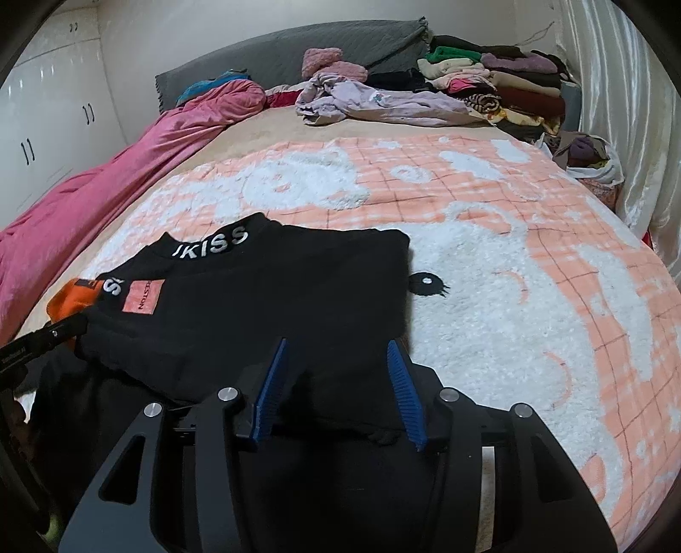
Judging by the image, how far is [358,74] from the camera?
3.906 feet

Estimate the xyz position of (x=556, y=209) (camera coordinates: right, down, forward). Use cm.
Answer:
(30.6, -9.9, 26.2)

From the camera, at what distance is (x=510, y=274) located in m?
0.195

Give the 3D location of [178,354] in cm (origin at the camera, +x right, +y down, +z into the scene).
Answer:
(-11.9, 5.6, 16.3)

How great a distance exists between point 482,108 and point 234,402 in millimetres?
1602

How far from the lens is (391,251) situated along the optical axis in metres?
0.211

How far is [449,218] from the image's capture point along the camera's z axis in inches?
10.27

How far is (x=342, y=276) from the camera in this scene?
0.660ft

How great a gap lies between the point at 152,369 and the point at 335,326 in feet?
0.478

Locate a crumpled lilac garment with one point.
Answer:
(383,102)

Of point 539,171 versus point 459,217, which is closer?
point 459,217

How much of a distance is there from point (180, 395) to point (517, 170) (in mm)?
548

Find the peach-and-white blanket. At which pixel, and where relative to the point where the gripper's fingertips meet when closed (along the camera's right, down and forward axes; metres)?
(532,276), offset (0.174, -0.040, 0.059)

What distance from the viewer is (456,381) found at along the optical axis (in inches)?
5.58

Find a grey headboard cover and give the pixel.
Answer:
(297, 47)

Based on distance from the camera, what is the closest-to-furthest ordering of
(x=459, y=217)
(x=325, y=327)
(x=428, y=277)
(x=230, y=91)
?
(x=325, y=327) → (x=428, y=277) → (x=459, y=217) → (x=230, y=91)

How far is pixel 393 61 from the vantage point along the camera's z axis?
1313mm

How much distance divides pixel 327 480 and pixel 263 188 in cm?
38.0

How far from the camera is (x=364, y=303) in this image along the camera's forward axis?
0.592ft

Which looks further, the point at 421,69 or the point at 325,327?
the point at 421,69
